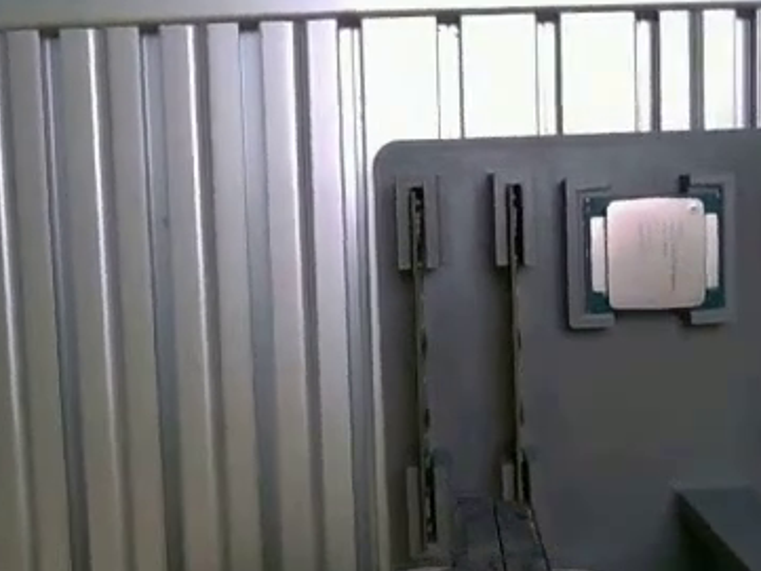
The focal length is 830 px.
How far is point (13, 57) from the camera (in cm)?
33.0
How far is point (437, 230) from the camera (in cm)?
30.8
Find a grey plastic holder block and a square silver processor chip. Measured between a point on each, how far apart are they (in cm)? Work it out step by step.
Grey plastic holder block: pixel (641, 409), depth ≈ 33.2 cm
Square silver processor chip: pixel (656, 232), depth ≈ 31.4 cm
Difference in the image plane ≈ 7.0 cm
Depth difference = 33.2 − 31.4 = 1.8 cm
Distance = √(difference in the image plane² + depth difference²) = √(7.0² + 1.8²) = 7.2 cm
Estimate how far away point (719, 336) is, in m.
0.330
